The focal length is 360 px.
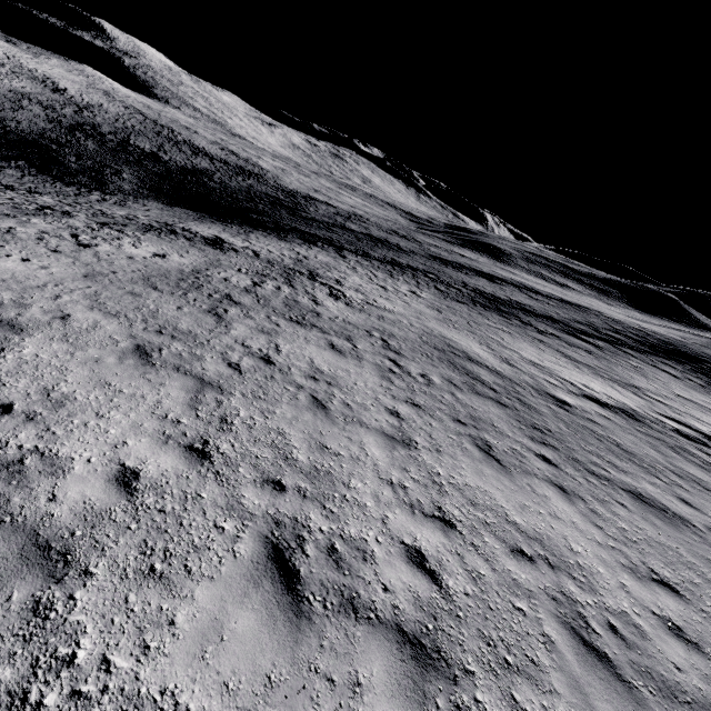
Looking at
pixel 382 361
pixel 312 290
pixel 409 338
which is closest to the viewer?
pixel 382 361

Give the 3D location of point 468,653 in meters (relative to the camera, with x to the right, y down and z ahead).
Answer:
(1.29, 3.40, 4.05)

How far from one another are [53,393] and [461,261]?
194 ft

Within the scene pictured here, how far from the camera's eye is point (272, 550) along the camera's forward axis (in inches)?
176

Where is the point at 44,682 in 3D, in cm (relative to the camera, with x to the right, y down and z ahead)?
(-245, 258, 280)

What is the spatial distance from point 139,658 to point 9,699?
0.84 m

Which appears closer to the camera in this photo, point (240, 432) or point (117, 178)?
point (240, 432)

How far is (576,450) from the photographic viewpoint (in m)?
10.3

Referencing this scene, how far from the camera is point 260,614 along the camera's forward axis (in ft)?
12.3

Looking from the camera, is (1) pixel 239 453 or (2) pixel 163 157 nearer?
(1) pixel 239 453

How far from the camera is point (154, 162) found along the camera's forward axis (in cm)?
6388

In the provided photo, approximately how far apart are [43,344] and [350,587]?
7.32 meters

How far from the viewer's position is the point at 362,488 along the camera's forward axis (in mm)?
6043

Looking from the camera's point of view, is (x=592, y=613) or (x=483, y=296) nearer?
(x=592, y=613)

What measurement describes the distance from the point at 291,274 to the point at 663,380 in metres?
26.3

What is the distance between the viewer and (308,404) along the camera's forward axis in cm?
803

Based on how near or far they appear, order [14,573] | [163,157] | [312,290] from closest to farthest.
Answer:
[14,573] → [312,290] → [163,157]

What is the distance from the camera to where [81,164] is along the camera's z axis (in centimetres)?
5122

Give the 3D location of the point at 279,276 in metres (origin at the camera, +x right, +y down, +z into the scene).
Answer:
(-4.43, -4.63, 20.70)

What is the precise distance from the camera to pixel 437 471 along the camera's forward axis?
7.19m

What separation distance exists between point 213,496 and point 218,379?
343 cm

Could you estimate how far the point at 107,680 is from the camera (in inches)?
115

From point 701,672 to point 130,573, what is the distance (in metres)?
7.40
